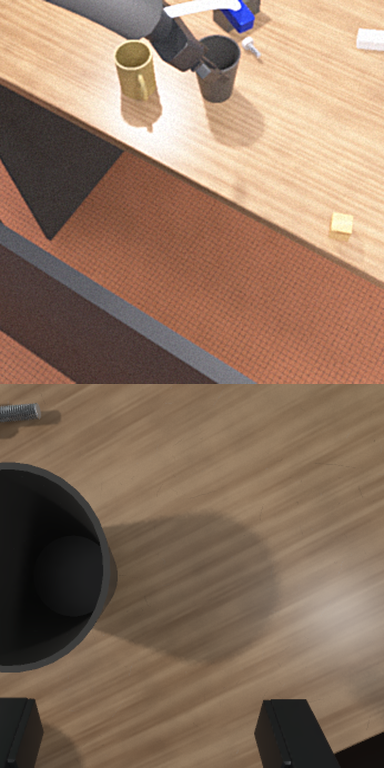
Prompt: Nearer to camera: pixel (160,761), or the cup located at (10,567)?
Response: The cup located at (10,567).

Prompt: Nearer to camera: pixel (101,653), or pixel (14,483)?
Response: Pixel (14,483).

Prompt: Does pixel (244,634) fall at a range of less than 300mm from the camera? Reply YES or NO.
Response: YES.

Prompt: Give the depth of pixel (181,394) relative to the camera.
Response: 259mm.

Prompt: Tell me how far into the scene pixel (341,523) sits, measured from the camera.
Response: 262mm.

